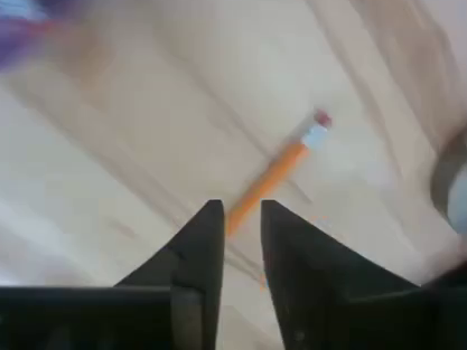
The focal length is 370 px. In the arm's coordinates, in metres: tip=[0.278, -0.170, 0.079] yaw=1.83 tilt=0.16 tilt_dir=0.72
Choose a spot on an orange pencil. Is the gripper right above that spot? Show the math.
Orange pencil: at (293, 153)
Going straight down, the gripper lands at: (217, 101)
Error right in the picture ≈ 0.045 m
Error up in the picture ≈ -0.033 m
Picture right, in the arm's axes = (cos(yaw), sin(yaw)) = (cos(1.83), sin(1.83)) = (-0.256, 0.967)
Picture up, in the arm's axes = (-sin(yaw), cos(yaw)) = (-0.967, -0.256)
Move = error right × picture right + error up × picture up = 0.045 × (-0.256, 0.967) + (-0.033) × (-0.967, -0.256) = (0.020, 0.052) m
Target = tip + move = (0.278, -0.170) + (0.020, 0.052) = (0.298, -0.118) m
Length of the move = √(0.020² + 0.052²) = 0.056 m
Lined up (within 0.02 m)? 0.056 ≥ 0.02, so no
